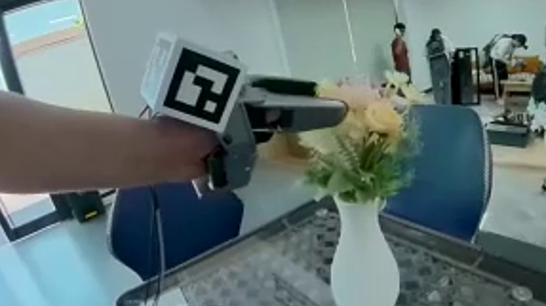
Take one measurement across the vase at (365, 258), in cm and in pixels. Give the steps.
True span ≈ 8.6 cm
Opposite edges: (333, 258), (394, 258)
Span in the image = 394 − 333 = 61 px
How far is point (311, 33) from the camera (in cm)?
424.9
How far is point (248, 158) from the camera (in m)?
0.299
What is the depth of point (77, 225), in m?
3.009
